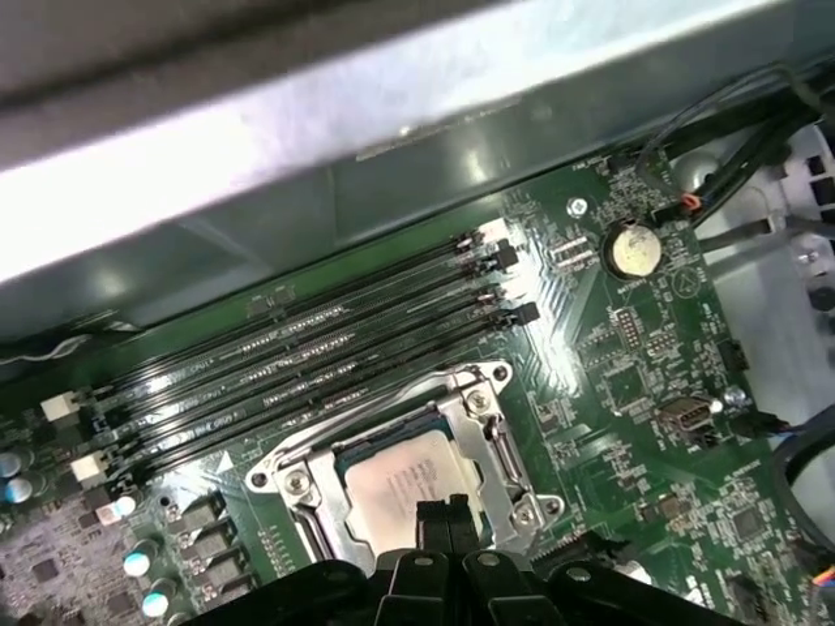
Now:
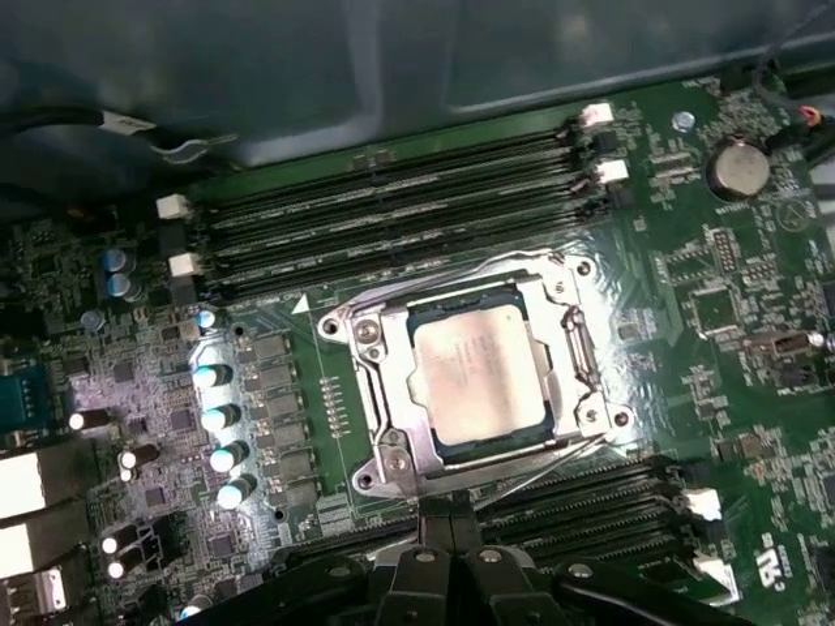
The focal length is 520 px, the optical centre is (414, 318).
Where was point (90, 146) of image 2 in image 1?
out of view
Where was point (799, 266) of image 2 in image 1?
[696, 330]
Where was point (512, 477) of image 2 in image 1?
hidden
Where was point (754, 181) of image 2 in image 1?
[649, 262]
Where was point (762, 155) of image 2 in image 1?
[653, 233]
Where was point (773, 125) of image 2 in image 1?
[659, 197]
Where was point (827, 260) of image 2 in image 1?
[720, 319]
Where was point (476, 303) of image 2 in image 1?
[401, 431]
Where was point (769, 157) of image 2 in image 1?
[659, 230]
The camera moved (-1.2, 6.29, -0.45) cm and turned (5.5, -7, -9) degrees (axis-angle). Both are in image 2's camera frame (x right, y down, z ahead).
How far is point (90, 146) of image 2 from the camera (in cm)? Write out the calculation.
Same point in image 1: out of view, so can't triangulate
Estimated depth ~ 15.0 cm
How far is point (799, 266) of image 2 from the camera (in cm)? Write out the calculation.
Same point in image 1: (696, 330)
Lens distortion: small
Without the rotation = (696, 330) rotated by (-5.5, 7, 9) degrees = (778, 436)
Disparity in y = 436 - 266 = 170 px
Pixels from centre = 436 - 318 = 118 px
Depth = (focal length * move down - pixels from centre * move ahead) / disparity = (520 * 6.29 - 118 * (-0.45)) / 170 = (3270.8 - (-53.1)) / 170 = 3323.9 / 170 = 19.6 cm
